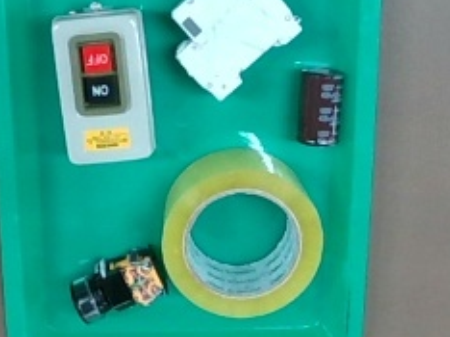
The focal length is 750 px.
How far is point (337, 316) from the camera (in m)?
0.563
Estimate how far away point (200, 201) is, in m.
0.501
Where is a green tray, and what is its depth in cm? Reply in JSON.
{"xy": [68, 216], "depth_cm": 55.5}
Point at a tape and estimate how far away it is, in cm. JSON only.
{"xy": [233, 289], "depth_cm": 52.7}
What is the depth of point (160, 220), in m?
0.557
